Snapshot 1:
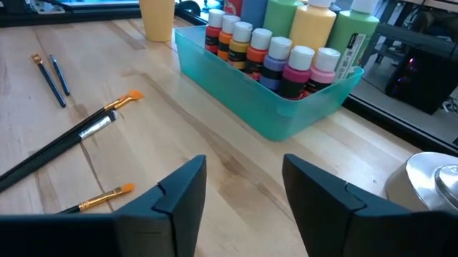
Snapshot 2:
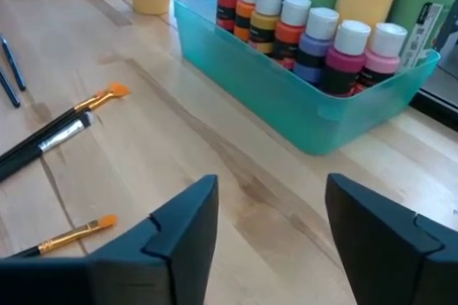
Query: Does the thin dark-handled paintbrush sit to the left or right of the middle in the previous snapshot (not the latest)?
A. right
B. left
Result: B
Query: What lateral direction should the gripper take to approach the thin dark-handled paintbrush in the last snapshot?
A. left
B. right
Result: A
